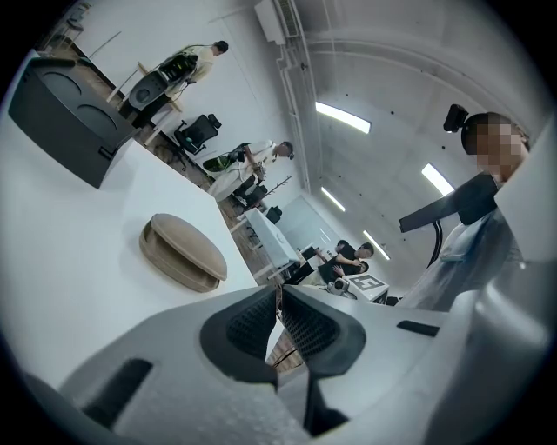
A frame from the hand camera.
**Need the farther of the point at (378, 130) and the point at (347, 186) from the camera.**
the point at (347, 186)

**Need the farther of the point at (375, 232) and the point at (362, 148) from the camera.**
the point at (375, 232)

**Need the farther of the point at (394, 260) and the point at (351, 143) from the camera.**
the point at (394, 260)

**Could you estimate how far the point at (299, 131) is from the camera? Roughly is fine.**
3.0 metres

